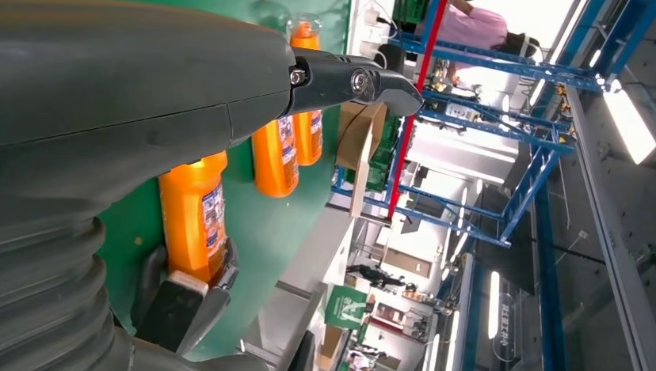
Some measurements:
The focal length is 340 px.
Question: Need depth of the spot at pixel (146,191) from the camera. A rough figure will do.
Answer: 0.40 metres

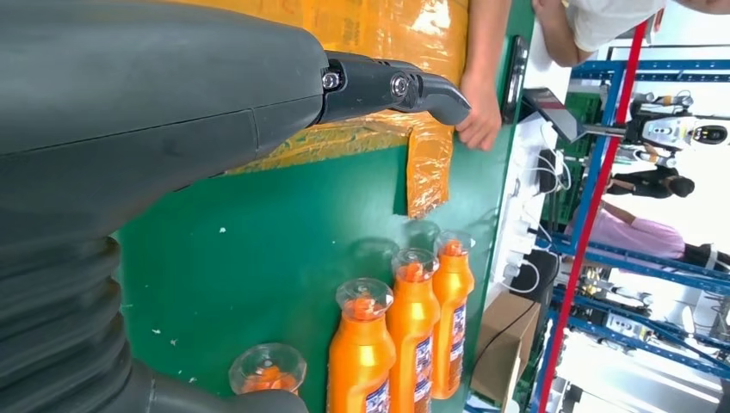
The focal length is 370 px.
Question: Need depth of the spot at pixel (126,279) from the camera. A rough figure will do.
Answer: 0.23 metres

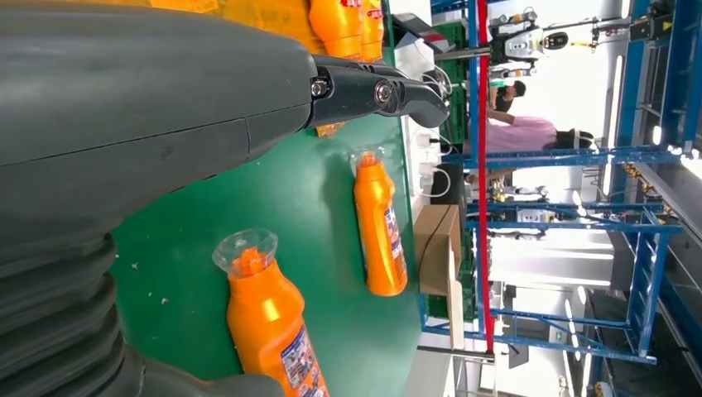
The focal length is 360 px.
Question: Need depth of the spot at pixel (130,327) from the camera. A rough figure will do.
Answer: 0.27 metres

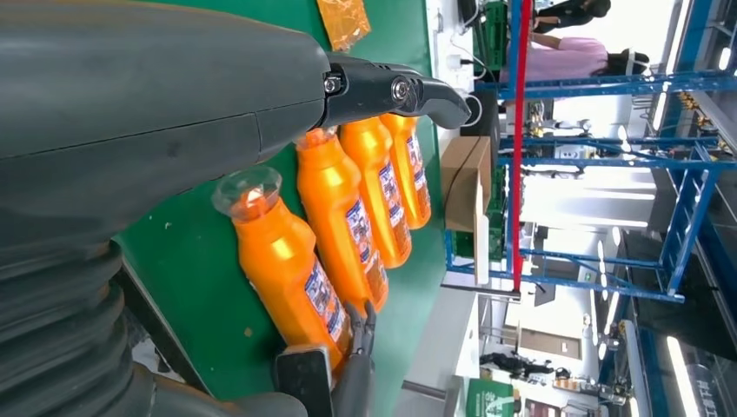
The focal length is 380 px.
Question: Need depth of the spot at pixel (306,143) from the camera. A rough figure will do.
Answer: 0.40 metres

